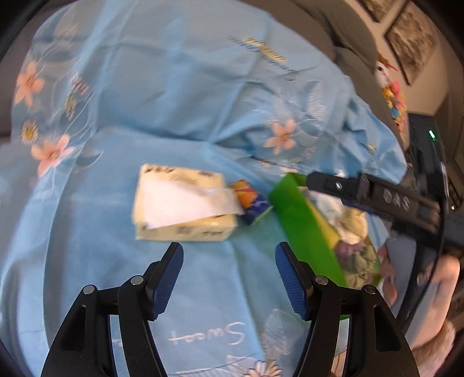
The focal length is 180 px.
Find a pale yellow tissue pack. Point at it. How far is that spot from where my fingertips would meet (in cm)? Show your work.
Where the fingertips would meet: at (229, 244), depth ~ 13.1 cm
Pale yellow tissue pack: at (183, 206), depth ~ 18.7 cm
Forward = object depth - fingertip depth = 18.7 - 13.1 = 5.6 cm
Right of the fingertips ~ -5.0 cm
Down from the fingertips ~ -2.6 cm
Total distance = sqrt(forward**2 + right**2 + down**2) = sqrt(5.6**2 + (-5.0)**2 + (-2.6)**2) = 7.9 cm
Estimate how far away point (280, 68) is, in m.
0.288
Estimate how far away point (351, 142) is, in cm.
49.5
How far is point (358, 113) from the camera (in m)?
0.436
